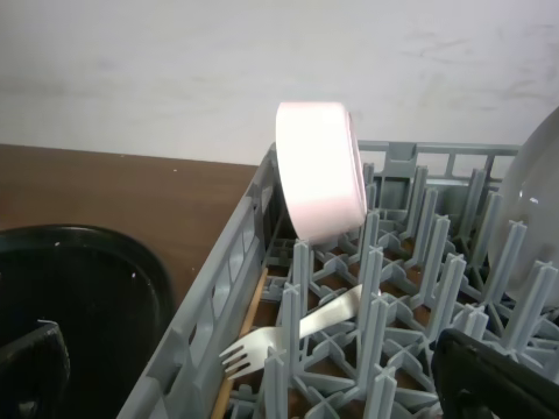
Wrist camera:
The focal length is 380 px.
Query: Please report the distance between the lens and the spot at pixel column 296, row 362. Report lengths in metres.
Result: 0.264 m
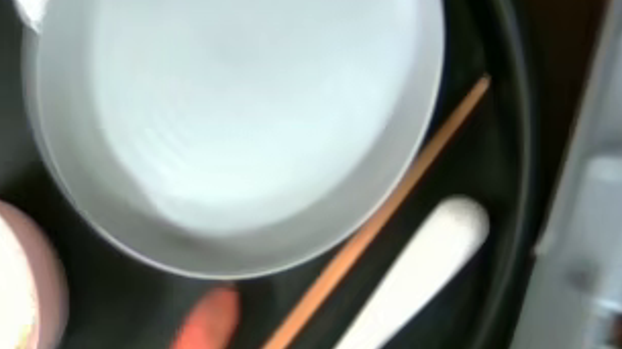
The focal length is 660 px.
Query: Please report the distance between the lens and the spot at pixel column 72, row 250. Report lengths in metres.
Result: 0.325 m
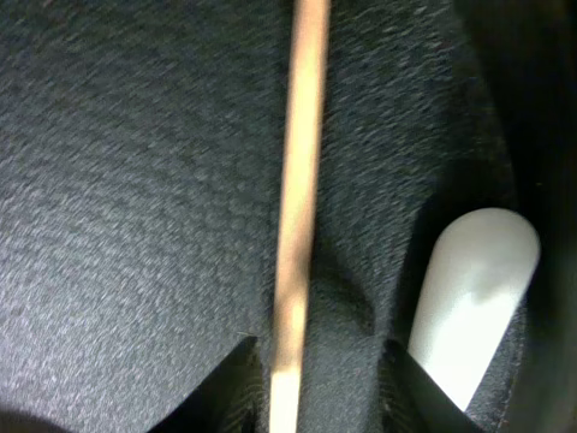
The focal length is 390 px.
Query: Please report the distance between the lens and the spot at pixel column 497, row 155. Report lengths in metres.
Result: 0.080 m
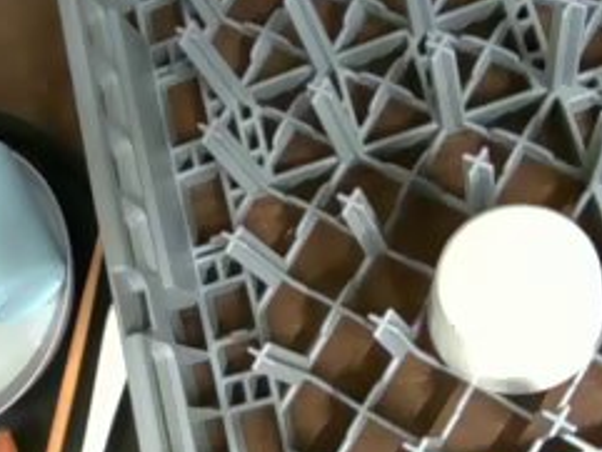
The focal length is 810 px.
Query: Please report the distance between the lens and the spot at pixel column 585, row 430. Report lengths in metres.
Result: 0.382 m
